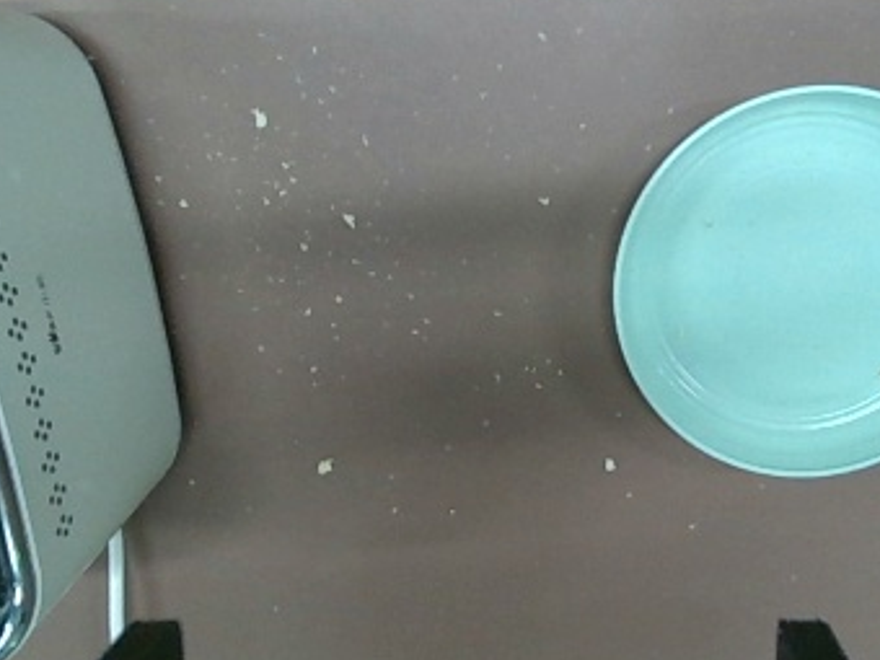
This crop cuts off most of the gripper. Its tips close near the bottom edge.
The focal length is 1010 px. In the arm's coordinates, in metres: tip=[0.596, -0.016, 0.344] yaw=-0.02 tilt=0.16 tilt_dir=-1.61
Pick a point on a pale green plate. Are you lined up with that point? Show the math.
Pale green plate: pixel (816, 280)
Spot straight below the gripper: (527, 212)
Error right in the image: about 0.146 m
Error up in the image: about -0.038 m
Image right, in the arm's axes = (cos(yaw), sin(yaw)) = (cos(-0.02), sin(-0.02)) = (1.000, -0.020)
Image up, in the arm's axes = (-sin(yaw), cos(yaw)) = (0.020, 1.000)
Move = error right * image right + error up * image up = 0.146 * (1.000, -0.020) + (-0.038) * (0.020, 1.000) = (0.145, -0.041) m
Target = tip + move = (0.596, -0.016) + (0.145, -0.041) = (0.741, -0.057) m
Length of the move = sqrt(0.145^2 + (-0.041)^2) = 0.151 m
Lined up (within 0.02 m)? 0.151 >= 0.02, so no
